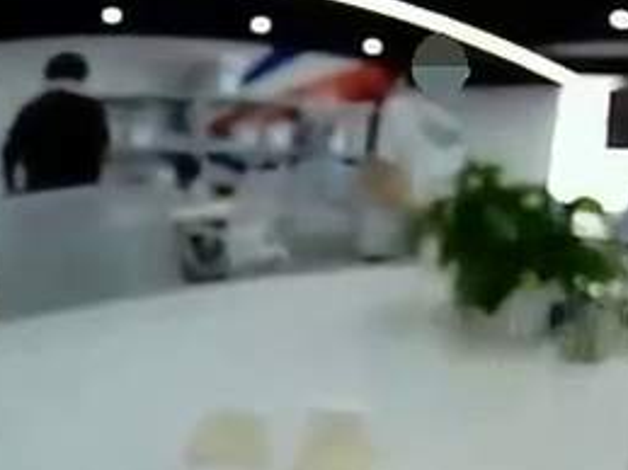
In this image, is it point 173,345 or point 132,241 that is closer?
point 173,345

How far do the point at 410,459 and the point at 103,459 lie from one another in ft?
1.056

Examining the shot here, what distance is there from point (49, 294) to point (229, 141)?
4474 mm

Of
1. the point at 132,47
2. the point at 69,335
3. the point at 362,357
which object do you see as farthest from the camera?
the point at 132,47

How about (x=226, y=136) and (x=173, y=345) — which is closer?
(x=173, y=345)

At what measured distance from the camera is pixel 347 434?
15.01 inches

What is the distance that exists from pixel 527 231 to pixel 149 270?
0.838 m

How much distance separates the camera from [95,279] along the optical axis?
1103 millimetres

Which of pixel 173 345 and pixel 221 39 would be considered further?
pixel 221 39

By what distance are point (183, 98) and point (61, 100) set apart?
290.9 cm

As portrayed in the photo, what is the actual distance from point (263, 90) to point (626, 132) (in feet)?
13.856

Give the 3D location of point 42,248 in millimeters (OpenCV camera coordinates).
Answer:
(-598, -9, 1036)

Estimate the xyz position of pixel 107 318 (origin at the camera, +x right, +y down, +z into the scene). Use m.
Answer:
(-0.405, 0.141, 0.950)

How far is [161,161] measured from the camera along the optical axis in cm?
498.0

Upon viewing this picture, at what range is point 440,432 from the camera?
1.740 ft

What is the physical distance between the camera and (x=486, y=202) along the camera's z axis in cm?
80.5

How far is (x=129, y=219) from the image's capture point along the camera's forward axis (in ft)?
3.827

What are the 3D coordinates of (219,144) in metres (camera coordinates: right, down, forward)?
(-0.982, -0.978, 5.306)

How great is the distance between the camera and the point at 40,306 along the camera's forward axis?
1.014 meters

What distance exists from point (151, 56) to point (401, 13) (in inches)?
95.50

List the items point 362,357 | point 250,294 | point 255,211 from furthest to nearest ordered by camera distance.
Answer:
1. point 255,211
2. point 250,294
3. point 362,357

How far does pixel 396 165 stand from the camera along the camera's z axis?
1690mm

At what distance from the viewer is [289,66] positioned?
18.784ft
